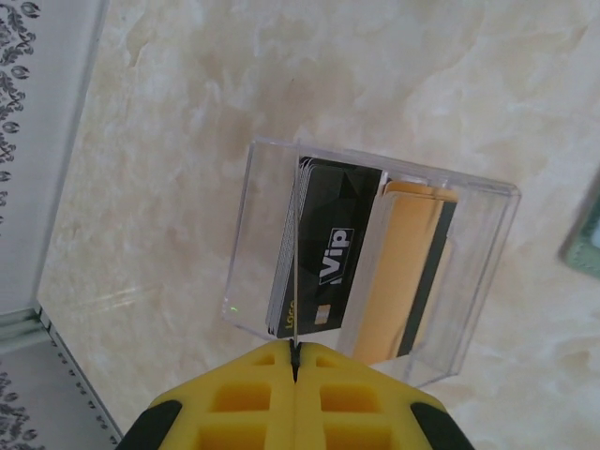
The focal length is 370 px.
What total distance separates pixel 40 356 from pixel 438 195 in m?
0.591

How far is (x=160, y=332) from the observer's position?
0.342m

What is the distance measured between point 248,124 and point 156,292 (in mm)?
182

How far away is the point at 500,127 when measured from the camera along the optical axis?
6.99 inches

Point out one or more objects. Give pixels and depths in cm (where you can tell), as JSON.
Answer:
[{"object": "clear tray", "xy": [248, 234]}, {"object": "black card", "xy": [328, 253], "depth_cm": 17.9}, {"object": "tan card", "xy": [398, 272], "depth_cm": 16.7}]

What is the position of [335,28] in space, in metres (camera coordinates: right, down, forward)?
(0.025, -0.120, 0.220)

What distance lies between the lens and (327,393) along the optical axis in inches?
2.81

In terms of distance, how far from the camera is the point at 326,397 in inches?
2.82

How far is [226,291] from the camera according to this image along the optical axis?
0.290m

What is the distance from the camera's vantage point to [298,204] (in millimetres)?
164

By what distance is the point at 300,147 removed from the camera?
0.789 ft

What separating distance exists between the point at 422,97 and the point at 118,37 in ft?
0.949

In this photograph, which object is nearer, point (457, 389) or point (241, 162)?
point (457, 389)

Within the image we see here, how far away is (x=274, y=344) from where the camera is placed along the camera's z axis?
3.50 inches

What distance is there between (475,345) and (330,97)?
0.534 feet

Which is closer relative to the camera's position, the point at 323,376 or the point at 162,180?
the point at 323,376

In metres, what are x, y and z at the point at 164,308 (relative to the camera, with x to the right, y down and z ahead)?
(-0.118, 0.074, 0.336)

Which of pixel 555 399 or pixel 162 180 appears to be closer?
pixel 555 399
